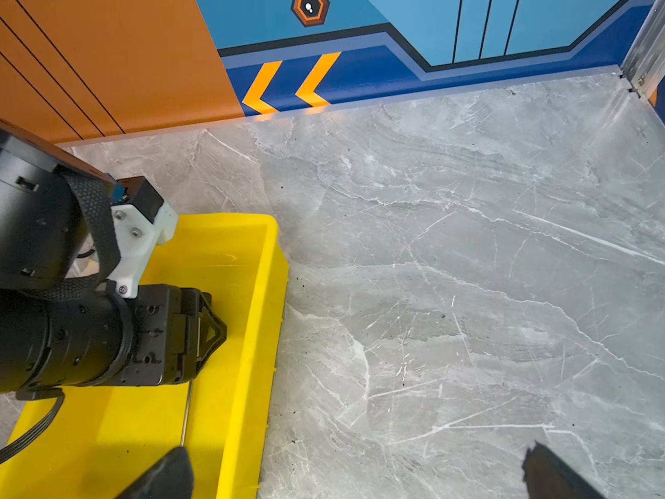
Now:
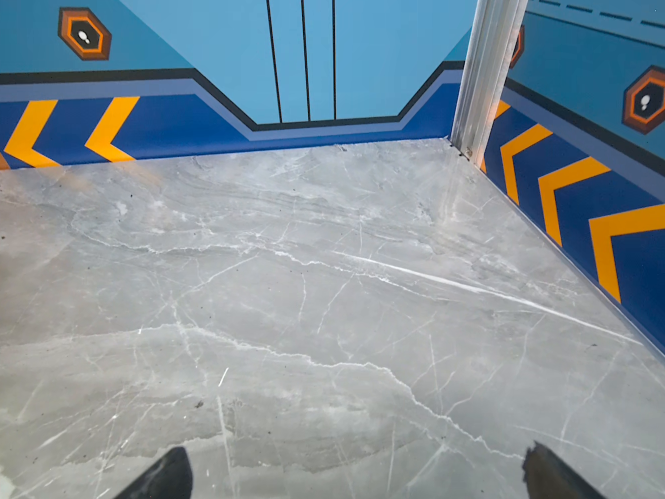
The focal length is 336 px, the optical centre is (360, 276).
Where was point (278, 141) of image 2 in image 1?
[447, 79]
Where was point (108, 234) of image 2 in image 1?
[346, 186]
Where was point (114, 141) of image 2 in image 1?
[316, 90]
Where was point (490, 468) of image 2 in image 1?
[627, 376]
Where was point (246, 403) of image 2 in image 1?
[470, 319]
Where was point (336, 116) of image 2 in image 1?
[506, 51]
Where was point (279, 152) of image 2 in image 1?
[452, 96]
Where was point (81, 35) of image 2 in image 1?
[307, 6]
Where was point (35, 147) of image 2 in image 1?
[262, 98]
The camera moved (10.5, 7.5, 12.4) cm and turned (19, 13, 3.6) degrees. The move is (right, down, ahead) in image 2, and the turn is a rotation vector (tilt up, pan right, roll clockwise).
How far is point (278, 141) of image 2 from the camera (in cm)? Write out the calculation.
In image 1: (447, 79)
Lens distortion: small, but non-square pixels can throw off triangulation
Depth ~ 46.1 cm
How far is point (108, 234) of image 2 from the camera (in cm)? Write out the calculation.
In image 1: (346, 186)
Lens distortion: small
With the camera's turn undone = (346, 186) rotated by (-19, -13, -3.6) degrees = (266, 302)
Parallax in x = 266 - 108 = 158 px
Pixels from centre = 266 - 360 = -94 px
Depth = (focal length * move right - pixels from centre * move ahead) / parallax = (336 * 10.5 - (-94) * 12.4) / 158 = (3528 - (-1165.6)) / 158 = 4693.6 / 158 = 29.7 cm
